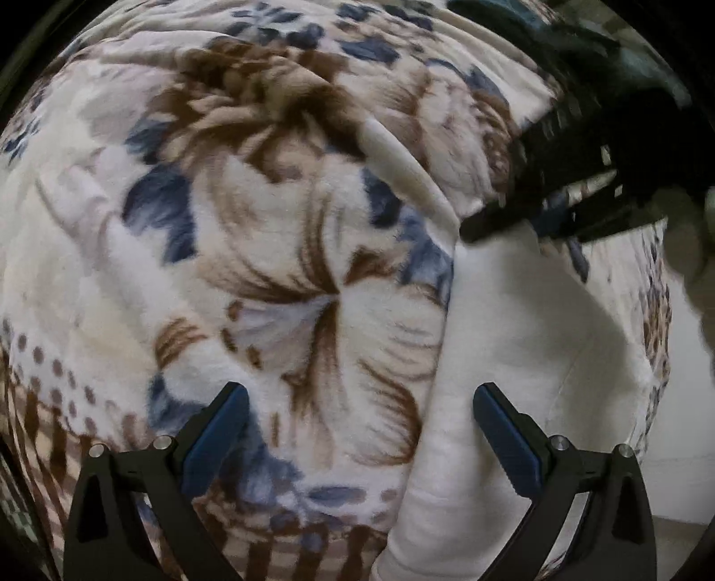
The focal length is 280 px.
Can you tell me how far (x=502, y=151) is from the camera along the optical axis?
0.180m

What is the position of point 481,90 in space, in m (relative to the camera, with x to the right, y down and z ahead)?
(0.113, -0.200, 0.184)

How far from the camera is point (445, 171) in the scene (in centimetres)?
16.1

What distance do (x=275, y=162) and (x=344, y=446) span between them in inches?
6.17

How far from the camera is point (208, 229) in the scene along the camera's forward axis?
120 millimetres

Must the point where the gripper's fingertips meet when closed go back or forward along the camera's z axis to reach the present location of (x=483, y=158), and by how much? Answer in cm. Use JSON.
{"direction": "forward", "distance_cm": 4.2}

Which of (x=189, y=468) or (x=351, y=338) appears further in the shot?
(x=351, y=338)

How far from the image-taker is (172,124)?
0.374 ft

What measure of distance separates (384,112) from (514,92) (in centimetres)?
19.5

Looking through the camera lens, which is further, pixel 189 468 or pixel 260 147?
pixel 260 147

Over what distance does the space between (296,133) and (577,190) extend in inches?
11.01

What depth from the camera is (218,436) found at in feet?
0.278

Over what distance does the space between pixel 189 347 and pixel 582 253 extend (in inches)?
12.34

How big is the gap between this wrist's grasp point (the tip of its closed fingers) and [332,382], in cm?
1.5

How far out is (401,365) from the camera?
0.466ft

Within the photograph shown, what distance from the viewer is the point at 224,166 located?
12.4 cm

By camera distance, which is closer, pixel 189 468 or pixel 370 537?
pixel 189 468

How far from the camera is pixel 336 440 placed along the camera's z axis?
0.424 ft

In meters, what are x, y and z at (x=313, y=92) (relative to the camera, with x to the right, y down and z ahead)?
(-0.030, -0.129, 0.130)

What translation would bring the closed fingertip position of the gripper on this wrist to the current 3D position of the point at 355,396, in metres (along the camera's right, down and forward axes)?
(-0.003, 0.013, 0.004)

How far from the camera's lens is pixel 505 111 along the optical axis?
190 millimetres

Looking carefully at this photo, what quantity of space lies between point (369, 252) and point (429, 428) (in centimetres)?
10.0

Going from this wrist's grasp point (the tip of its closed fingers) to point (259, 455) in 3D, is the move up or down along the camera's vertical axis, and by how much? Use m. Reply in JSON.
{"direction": "down", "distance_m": 0.043}

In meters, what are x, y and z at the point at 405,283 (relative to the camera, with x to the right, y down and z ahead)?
(0.024, -0.010, 0.146)

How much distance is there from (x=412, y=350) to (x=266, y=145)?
0.141m
